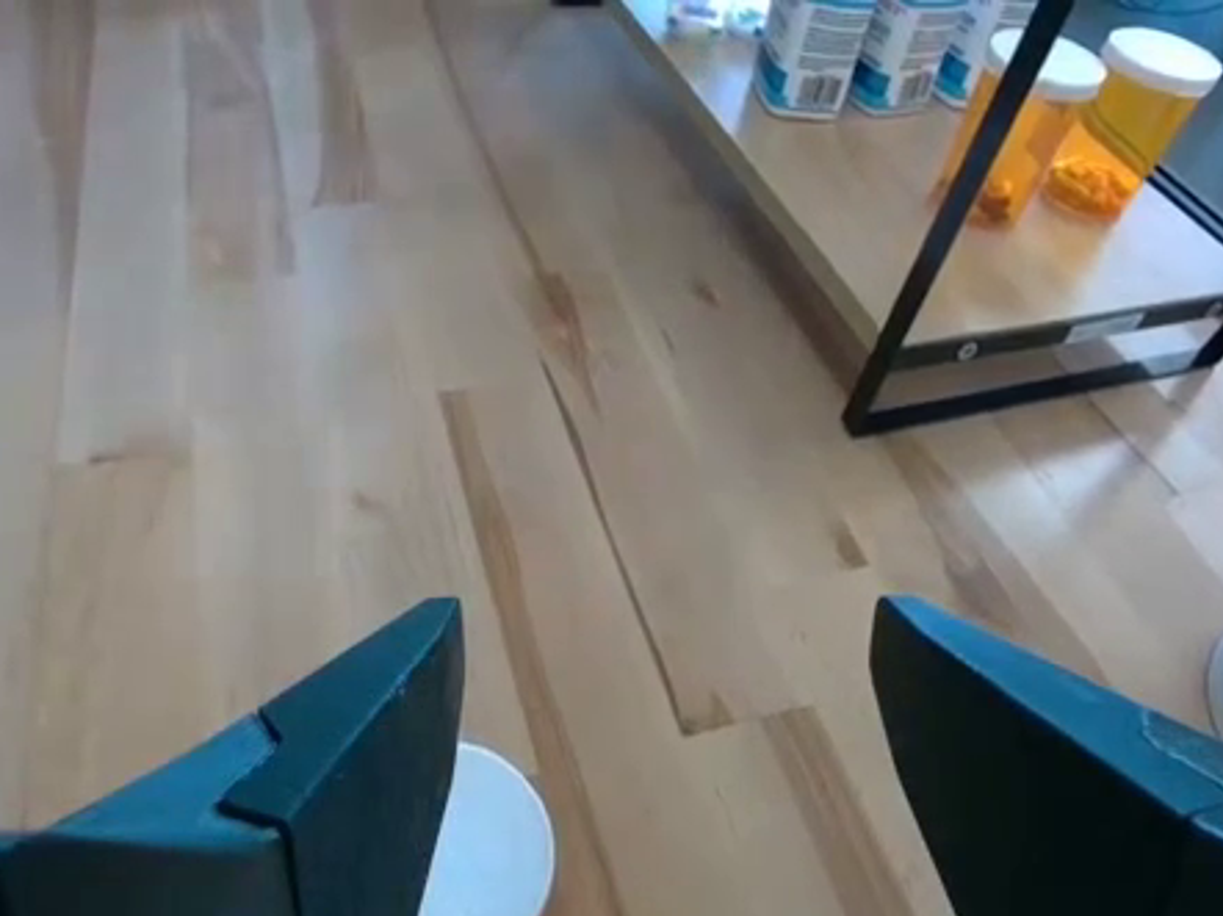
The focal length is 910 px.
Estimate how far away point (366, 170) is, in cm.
43.1
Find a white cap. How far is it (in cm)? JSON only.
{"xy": [1160, 59], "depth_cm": 35.0}
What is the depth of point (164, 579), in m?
0.276
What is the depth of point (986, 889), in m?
0.083
